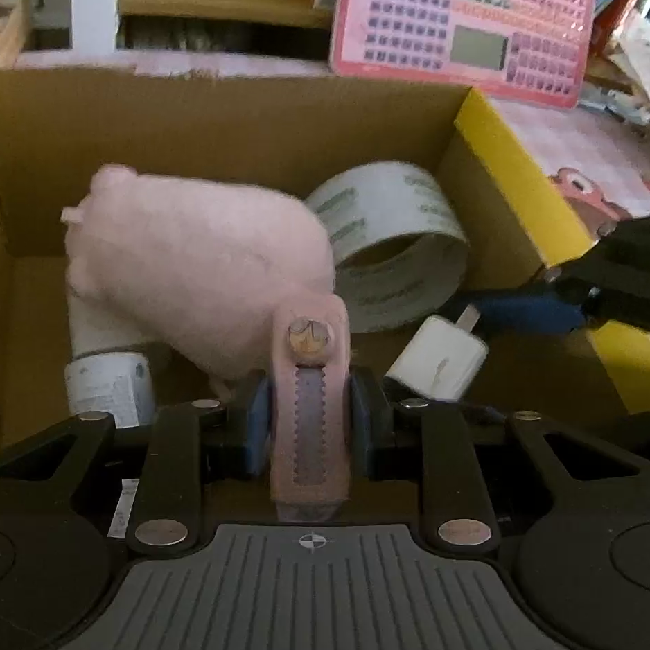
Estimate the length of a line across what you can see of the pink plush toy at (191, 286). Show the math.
True size ≈ 6.5 cm
Endpoints: (181, 354), (209, 181)
Apparent size = √((209 - 181)² + (354 - 181)²) = 175 px
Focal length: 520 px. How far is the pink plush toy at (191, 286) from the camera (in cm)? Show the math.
Depth = focal length · true size / apparent size = 520 · 6.5 / 175 = 19.3 cm
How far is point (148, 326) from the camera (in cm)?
18.2
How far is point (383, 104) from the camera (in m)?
0.231
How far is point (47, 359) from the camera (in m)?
0.219
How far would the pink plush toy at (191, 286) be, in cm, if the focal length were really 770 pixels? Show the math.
Depth = focal length · true size / apparent size = 770 · 6.5 / 175 = 28.6 cm
